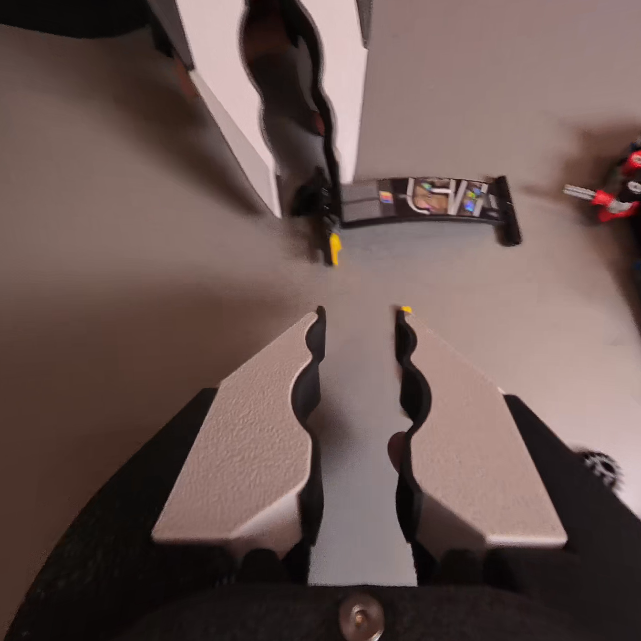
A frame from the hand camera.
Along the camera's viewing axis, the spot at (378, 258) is 201 mm out.
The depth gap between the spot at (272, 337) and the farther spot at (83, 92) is 65 mm.
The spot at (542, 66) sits 230 mm from the camera.
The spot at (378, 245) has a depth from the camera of 203 mm.
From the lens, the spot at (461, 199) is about 187 mm away.
